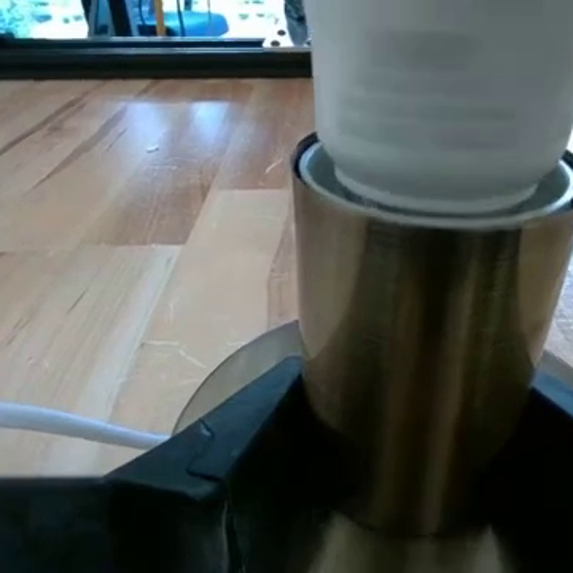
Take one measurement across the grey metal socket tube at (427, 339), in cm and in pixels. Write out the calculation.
Real size ≈ 3.7 cm
Edge pixels: (302, 330), (541, 349)
Apparent size = √((541 − 302)² + (349 − 330)²) = 240 px
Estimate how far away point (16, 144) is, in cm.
33.0
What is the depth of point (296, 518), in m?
0.093
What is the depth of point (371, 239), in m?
0.062
